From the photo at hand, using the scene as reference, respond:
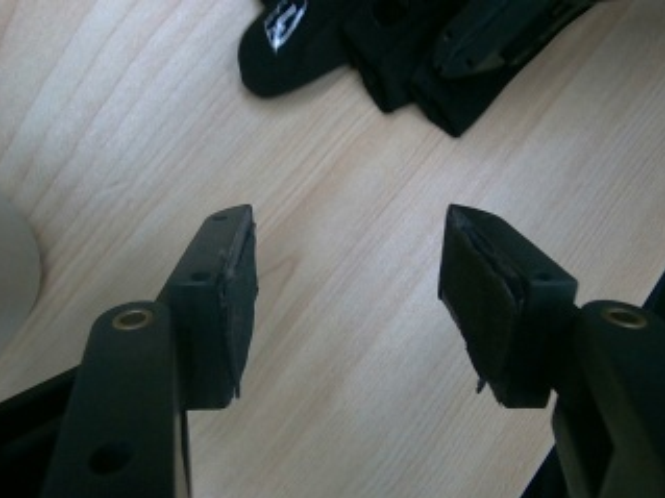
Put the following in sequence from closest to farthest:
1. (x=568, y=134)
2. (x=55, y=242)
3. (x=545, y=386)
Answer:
(x=545, y=386) < (x=55, y=242) < (x=568, y=134)

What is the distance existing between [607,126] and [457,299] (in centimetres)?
14.6

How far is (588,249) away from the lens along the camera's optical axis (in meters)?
0.189

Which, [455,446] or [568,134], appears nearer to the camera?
[455,446]

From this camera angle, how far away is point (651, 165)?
0.652 ft

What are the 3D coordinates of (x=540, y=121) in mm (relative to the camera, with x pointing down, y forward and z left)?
(-53, 190, -86)

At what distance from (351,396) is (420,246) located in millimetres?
61

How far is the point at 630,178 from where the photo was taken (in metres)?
0.196

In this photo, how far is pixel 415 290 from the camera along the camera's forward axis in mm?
172

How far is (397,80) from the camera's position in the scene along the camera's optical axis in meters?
0.166

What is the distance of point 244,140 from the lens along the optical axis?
0.540 ft

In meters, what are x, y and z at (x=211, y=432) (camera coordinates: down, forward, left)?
(0.063, 0.153, 0.042)

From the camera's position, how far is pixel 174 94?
6.34 inches

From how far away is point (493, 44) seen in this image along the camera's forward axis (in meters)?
0.160

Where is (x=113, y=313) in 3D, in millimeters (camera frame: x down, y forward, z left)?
(11, 75, 37)

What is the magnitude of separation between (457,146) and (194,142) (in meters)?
0.101

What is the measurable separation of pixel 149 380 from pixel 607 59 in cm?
22.4

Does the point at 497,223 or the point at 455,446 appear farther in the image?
the point at 455,446

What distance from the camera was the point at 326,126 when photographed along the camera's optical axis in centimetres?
17.1

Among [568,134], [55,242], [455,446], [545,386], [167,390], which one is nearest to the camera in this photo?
[167,390]

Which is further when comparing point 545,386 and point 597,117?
point 597,117

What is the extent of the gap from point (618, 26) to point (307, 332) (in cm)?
19.0

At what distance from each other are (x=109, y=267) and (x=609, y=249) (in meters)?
0.195
